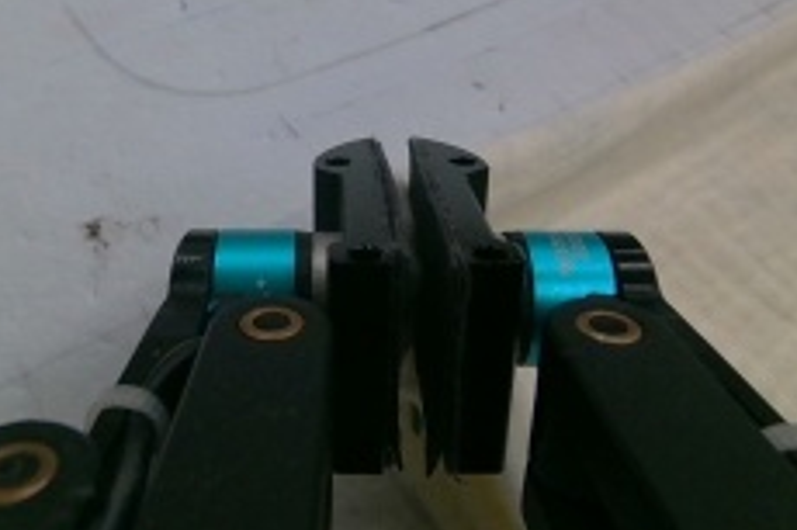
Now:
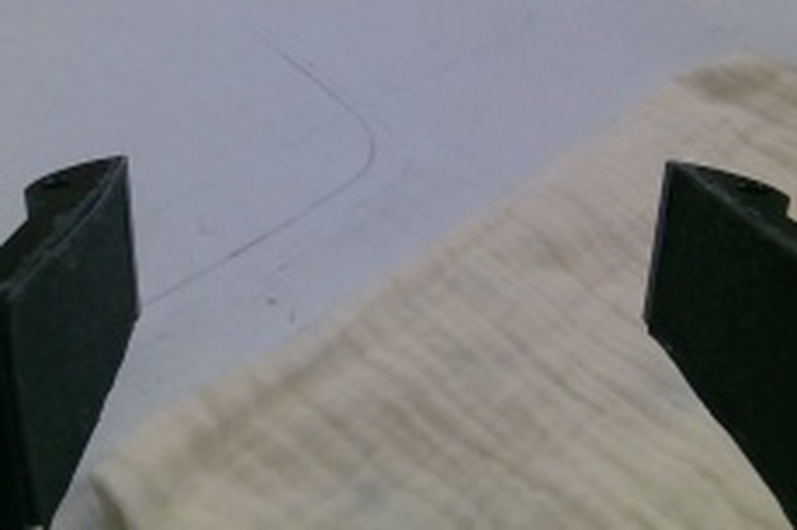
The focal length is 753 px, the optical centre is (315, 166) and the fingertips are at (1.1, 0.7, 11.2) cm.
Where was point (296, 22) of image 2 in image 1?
out of view
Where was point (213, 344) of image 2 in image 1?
[407, 121]
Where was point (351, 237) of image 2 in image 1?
[571, 29]
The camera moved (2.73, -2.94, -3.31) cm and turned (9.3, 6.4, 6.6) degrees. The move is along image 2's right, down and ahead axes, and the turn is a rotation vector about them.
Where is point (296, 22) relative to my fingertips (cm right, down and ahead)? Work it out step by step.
In image 1: out of view, so can't triangulate
Depth ≈ 30.3 cm
Right of the camera = (x - centre x) × depth / focal length = (296 - 315) × 30.3 / 753 = -0.8 cm
Down from the camera = (y - centre y) × depth / focal length = (22 - 166) × 30.3 / 753 = -5.8 cm
Offset = (right, down, depth) - fingertips = (-0.8, -5.8, 30.3) - (1.1, 0.7, 11.2) = (-1.9, -6.5, 19.1) cm
Between the fingers? no
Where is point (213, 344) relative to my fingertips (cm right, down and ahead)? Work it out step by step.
In image 1: (407, 121)
Lens distortion: small
Corrected for the turn = (407, 121) rotated by (-9.3, -6.4, -6.6) degrees = (324, 238)
Disparity in x = 324 - 213 = 111 px
Pixels from centre = 324 - 315 = 9 px
Depth = (focal length × move right - pixels from centre × move ahead) / disparity = (753 × 2.73 - 9 × (-3.31)) / 111 = (2055.69 - (-29.79)) / 111 = 2085.48 / 111 = 18.8 cm
Right of the camera = (x - centre x) × depth / focal length = (213 - 315) × 18.8 / 753 = -2.5 cm
Down from the camera = (y - centre y) × depth / focal length = (344 - 166) × 18.8 / 753 = 4.4 cm
Offset = (right, down, depth) - fingertips = (-2.5, 4.4, 18.8) - (1.1, 0.7, 11.2) = (-3.6, 3.7, 7.6) cm
Between the fingers? no
